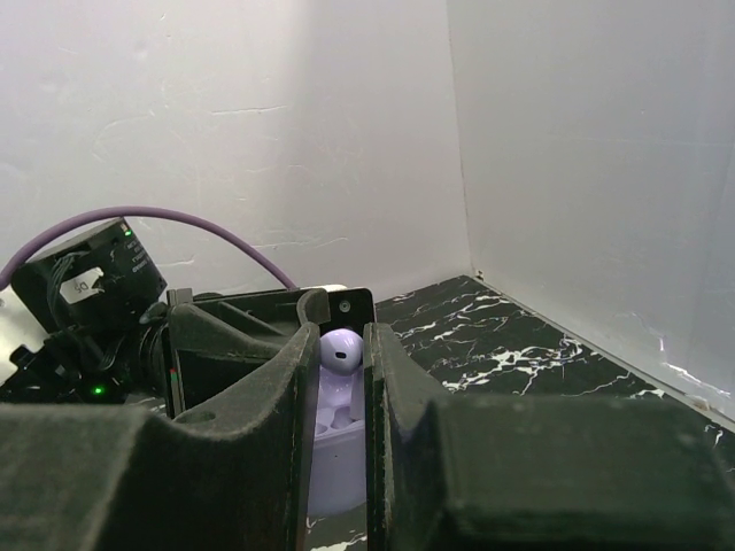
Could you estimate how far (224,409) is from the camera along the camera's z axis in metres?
0.076

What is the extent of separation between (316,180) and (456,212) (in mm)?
252

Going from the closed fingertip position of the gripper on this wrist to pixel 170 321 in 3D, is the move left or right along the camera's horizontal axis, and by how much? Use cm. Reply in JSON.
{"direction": "left", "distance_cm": 8.4}

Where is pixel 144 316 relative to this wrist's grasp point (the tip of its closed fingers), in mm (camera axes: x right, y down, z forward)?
(-130, 6, 127)

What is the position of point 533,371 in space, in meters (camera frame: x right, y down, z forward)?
(0.189, 0.105, 0.516)

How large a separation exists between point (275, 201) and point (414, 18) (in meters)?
0.333

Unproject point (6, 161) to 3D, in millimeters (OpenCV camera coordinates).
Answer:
(-443, -145, 546)

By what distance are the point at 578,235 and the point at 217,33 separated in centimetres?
52.5

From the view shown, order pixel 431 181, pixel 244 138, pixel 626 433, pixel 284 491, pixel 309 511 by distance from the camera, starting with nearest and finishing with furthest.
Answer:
pixel 626 433 → pixel 284 491 → pixel 309 511 → pixel 244 138 → pixel 431 181

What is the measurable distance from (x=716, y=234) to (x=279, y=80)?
1.765 feet

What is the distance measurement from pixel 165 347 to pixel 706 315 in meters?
0.474

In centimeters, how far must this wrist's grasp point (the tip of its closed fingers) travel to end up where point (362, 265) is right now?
60.0

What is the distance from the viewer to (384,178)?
712mm

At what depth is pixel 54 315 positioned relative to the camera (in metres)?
0.261

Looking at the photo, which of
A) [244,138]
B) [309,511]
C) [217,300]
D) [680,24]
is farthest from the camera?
[244,138]

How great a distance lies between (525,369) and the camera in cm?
52.1

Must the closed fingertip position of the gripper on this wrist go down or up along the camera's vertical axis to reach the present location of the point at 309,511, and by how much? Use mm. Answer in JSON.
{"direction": "down", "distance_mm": 59}

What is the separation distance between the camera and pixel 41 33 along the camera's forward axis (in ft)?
1.704

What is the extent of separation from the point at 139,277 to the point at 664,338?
505 mm

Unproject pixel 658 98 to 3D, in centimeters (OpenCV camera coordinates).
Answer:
(27.1, -17.0, 41.7)

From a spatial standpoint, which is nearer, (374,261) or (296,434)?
(296,434)

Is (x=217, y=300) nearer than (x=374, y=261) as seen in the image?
Yes

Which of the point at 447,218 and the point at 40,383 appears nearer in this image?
the point at 40,383

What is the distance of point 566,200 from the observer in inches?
22.06

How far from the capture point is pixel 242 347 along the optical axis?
18.9 centimetres

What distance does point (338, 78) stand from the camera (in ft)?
2.106

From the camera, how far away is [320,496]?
5.82 inches
